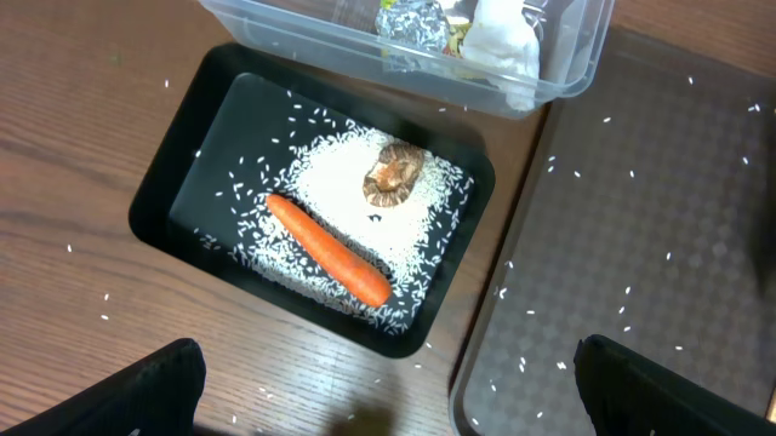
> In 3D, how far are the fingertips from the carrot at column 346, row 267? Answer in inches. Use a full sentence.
Right now, the carrot at column 346, row 267 is 9.7 inches from the gripper tips.
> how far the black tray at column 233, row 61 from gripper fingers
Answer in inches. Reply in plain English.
Distance from the fingertips to the black tray at column 233, row 61: 13.9 inches.
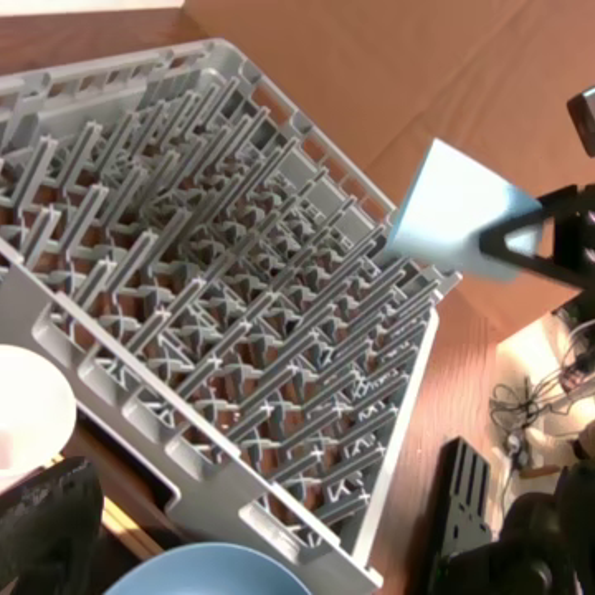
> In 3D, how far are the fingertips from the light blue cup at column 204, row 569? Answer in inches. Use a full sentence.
Right now, the light blue cup at column 204, row 569 is 12.4 inches from the gripper tips.
